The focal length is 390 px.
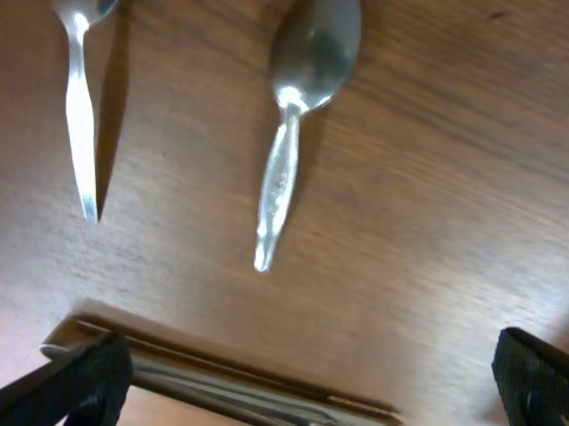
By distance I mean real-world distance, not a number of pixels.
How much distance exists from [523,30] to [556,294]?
11.8cm

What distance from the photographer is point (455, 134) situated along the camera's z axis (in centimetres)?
14.0

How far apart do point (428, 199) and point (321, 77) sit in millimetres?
69

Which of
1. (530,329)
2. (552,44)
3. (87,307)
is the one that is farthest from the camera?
(87,307)

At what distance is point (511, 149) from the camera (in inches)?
5.44

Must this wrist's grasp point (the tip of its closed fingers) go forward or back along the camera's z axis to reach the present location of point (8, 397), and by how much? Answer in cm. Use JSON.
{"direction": "back", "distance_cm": 2.9}

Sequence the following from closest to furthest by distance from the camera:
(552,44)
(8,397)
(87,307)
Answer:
(8,397) → (552,44) → (87,307)

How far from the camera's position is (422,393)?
0.221 metres

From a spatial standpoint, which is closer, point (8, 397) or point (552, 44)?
point (8, 397)

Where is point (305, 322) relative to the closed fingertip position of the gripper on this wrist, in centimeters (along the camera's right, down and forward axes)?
(0.5, 2.6, 11.6)

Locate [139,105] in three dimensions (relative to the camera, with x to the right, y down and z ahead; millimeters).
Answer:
(-59, -44, 163)

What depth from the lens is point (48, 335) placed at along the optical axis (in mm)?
270

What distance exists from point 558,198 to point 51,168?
0.739ft

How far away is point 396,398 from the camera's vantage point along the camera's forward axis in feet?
0.749

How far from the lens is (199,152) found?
0.552 ft

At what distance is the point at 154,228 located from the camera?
197mm

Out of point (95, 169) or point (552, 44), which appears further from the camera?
point (95, 169)

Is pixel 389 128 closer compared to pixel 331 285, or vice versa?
pixel 389 128

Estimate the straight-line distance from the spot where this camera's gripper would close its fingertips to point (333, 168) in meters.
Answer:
0.083

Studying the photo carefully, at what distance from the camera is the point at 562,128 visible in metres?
0.130

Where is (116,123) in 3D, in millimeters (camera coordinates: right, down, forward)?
(-71, -38, 170)

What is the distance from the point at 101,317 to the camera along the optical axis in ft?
0.809

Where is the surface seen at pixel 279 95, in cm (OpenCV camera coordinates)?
(-0.2, -4.1, 13.4)

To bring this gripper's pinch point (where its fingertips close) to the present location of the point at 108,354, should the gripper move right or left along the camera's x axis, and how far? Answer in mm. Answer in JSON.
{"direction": "left", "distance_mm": 46}

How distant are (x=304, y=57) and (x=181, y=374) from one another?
0.208 m

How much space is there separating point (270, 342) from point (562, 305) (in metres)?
0.152

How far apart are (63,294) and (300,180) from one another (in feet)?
0.561
